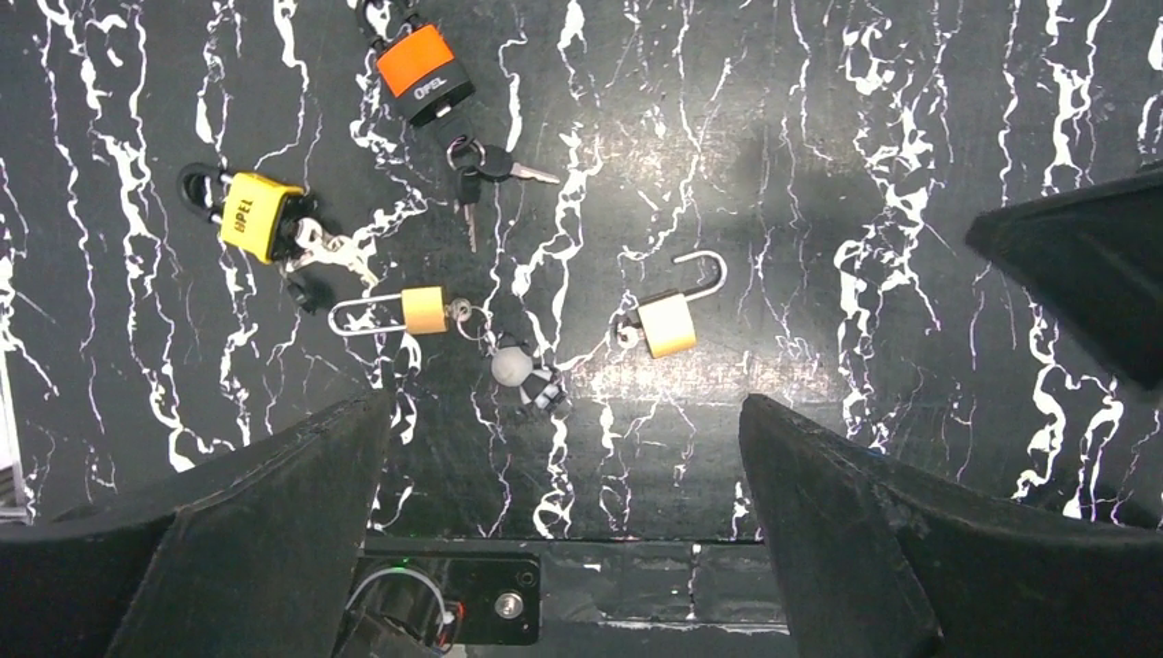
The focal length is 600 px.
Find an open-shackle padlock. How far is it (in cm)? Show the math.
Position in the image: (421, 300)
Edges: (328, 320), (471, 306)
Span in pixels = sqrt((471 - 328)^2 + (320 - 306)^2) = 144 px
Real span: about 9.7 cm
Distance = focal length * real span / span in pixels = 600 * 9.7 / 144 = 40.4 cm
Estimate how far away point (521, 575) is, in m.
0.429
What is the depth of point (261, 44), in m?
0.366
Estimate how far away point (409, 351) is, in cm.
40.1
